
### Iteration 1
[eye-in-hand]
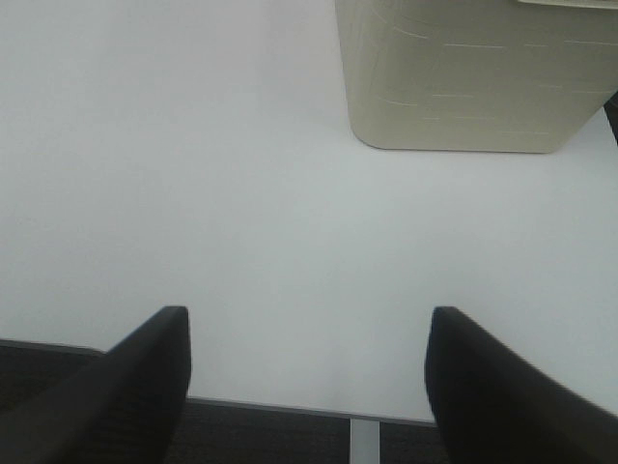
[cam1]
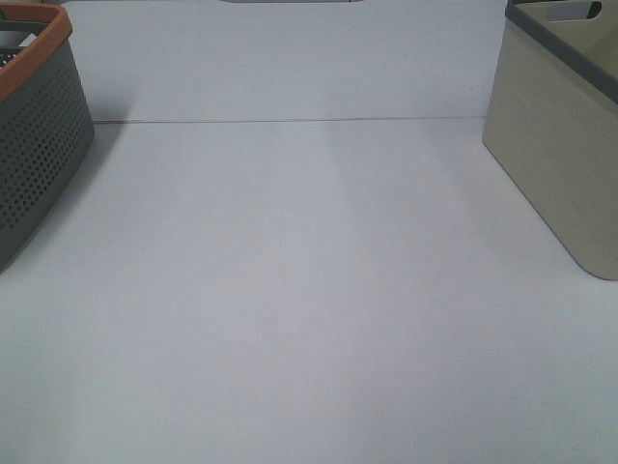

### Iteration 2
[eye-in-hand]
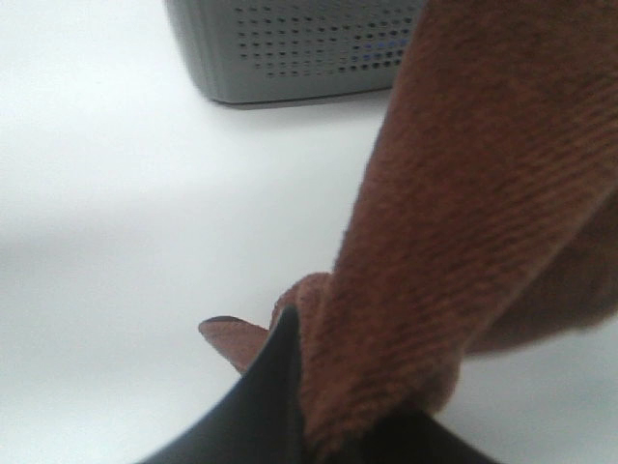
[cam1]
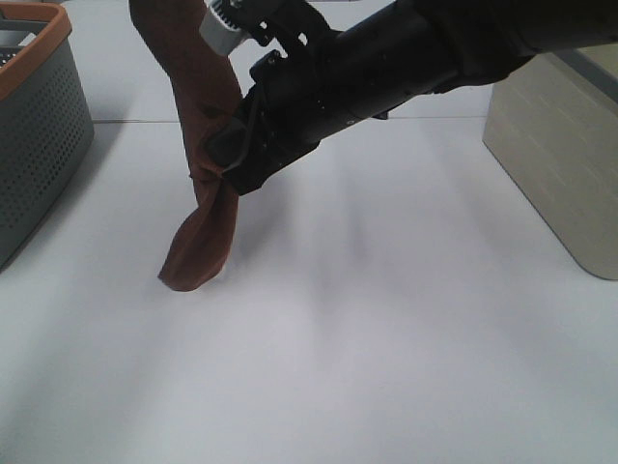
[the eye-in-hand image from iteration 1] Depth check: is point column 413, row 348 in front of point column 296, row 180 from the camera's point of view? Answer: yes
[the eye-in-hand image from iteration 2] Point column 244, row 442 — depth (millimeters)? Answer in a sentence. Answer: It's roughly 64 millimetres from the lens.
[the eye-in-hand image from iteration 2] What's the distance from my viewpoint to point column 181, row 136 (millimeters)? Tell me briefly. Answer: Close to 309 millimetres.
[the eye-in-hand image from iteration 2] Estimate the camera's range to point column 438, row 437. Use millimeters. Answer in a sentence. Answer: The camera is 67 millimetres from point column 438, row 437.
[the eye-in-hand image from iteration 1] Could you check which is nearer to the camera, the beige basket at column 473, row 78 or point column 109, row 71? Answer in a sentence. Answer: I'd say the beige basket at column 473, row 78.
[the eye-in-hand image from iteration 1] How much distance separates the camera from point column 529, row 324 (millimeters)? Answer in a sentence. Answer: That's 339 millimetres.
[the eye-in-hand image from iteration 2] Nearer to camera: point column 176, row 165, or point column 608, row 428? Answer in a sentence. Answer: Pretty sure it's point column 608, row 428.
